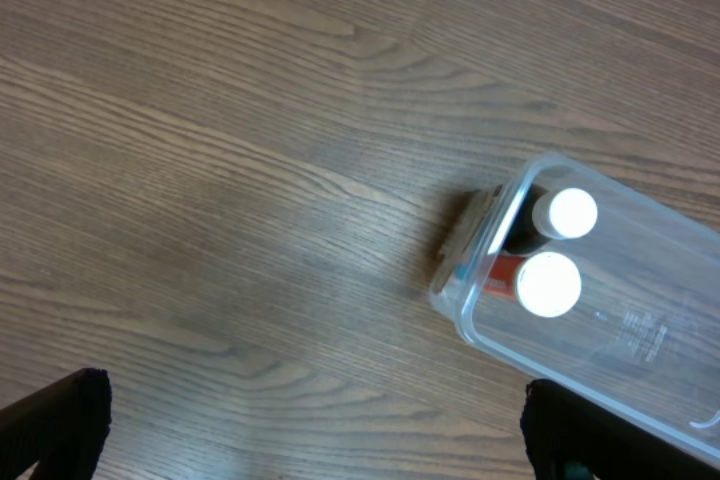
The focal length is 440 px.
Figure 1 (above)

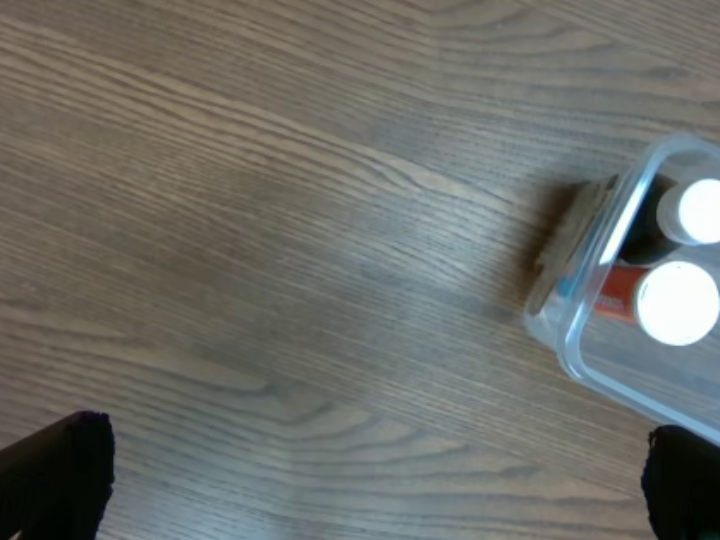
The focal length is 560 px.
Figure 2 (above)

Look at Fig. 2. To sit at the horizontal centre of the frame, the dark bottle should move left.
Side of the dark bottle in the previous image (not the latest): right.
